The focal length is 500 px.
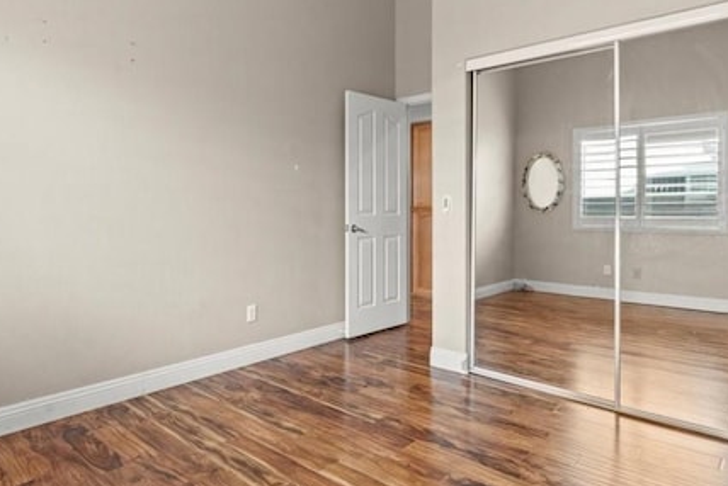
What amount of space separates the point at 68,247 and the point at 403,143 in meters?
3.06

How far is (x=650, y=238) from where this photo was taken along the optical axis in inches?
112

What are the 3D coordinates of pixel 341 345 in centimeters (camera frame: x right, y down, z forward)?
(-20, 86, 430)

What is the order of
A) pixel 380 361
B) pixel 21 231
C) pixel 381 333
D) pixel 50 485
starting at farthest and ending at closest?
pixel 381 333 → pixel 380 361 → pixel 21 231 → pixel 50 485

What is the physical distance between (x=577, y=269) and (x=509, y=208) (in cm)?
57

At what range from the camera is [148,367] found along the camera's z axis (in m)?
3.26

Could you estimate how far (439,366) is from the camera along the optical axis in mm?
3689

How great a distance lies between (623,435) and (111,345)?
9.61 feet

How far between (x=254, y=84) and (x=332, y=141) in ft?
2.94

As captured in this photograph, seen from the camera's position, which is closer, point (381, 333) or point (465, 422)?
point (465, 422)

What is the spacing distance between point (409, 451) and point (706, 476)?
1281 mm

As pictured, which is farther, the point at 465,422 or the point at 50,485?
the point at 465,422

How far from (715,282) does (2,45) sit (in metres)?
3.97

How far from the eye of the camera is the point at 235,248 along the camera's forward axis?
3.68 m

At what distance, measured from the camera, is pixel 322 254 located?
4333 mm

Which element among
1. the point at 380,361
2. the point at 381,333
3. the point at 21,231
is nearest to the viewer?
the point at 21,231

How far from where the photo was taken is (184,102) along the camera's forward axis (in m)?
3.31

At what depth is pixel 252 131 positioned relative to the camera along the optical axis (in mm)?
3718

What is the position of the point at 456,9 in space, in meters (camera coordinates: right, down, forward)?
(0.66, -1.68, 3.46)

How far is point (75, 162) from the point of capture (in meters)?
2.84

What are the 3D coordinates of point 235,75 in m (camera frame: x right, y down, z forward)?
(-0.95, -1.24, 3.58)

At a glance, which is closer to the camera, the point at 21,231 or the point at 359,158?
the point at 21,231

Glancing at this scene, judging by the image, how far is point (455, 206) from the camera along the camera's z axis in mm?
3558
